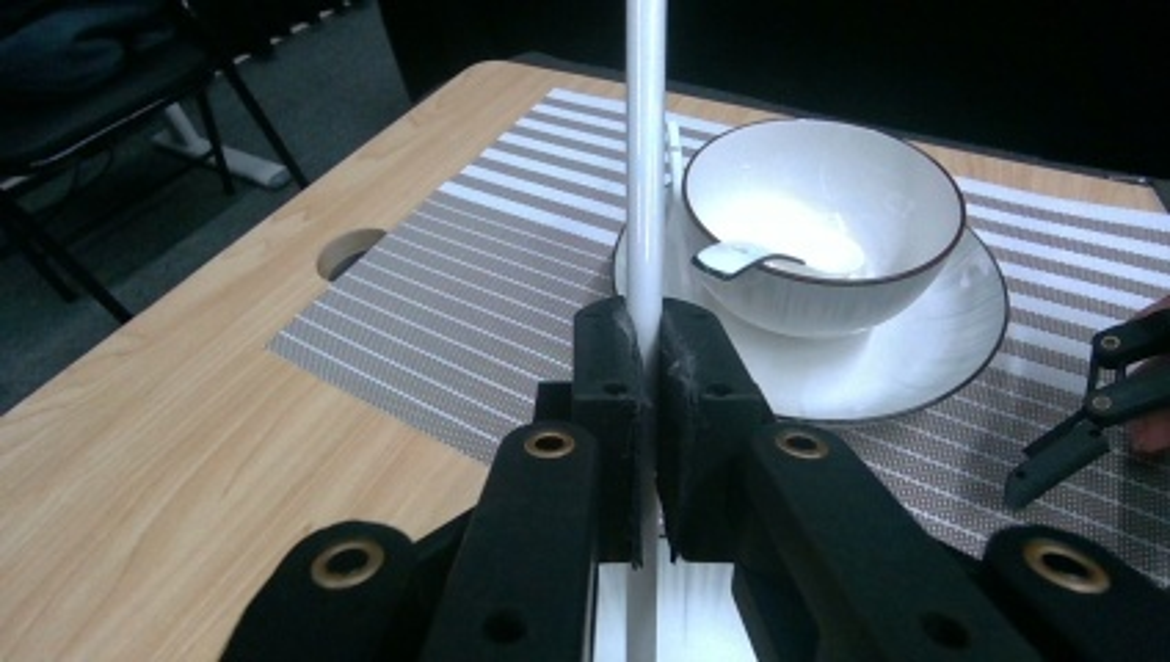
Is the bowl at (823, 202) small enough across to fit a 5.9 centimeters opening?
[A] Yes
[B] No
[B]
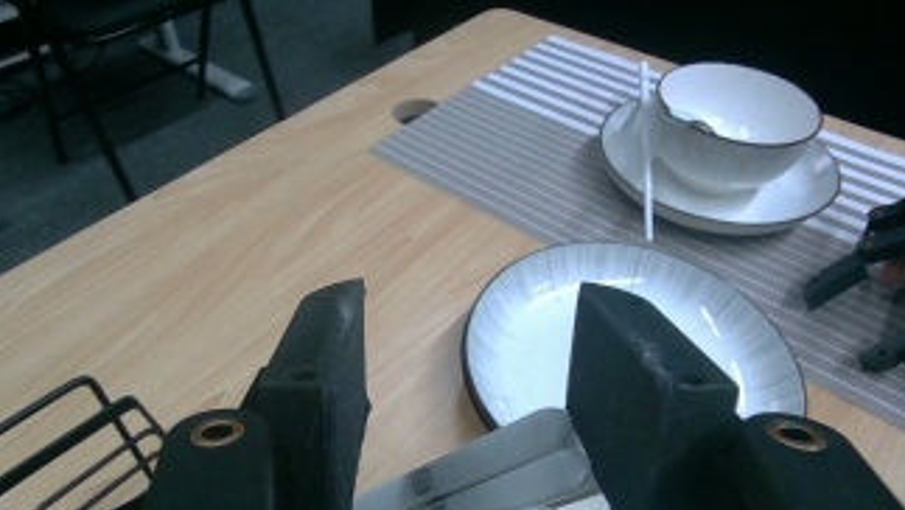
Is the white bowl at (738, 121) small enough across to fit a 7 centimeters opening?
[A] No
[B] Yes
[A]
